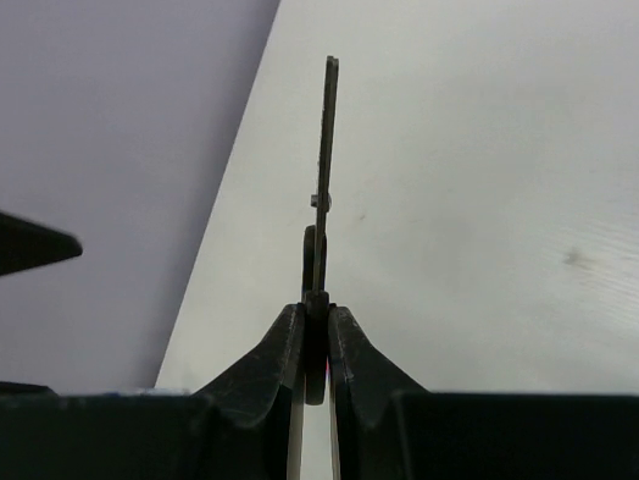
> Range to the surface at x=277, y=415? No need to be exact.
Around 8 cm.
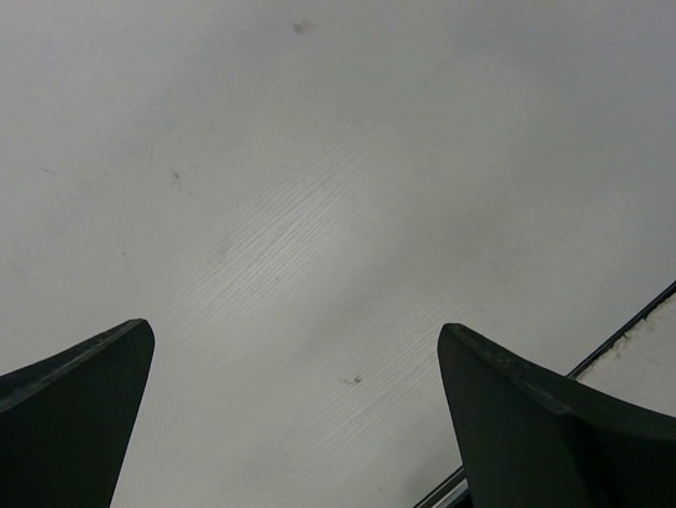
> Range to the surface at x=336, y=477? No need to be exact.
Around 49 cm.
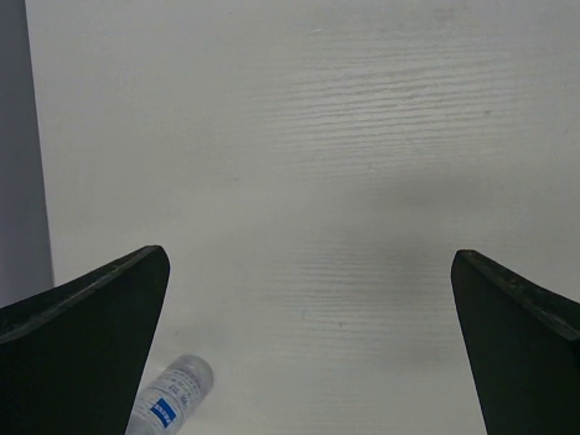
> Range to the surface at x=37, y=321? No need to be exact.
Around 9 cm.
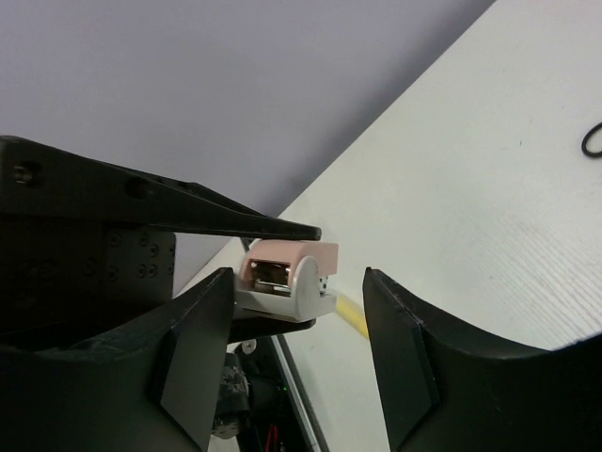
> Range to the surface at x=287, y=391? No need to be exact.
Around 49 cm.
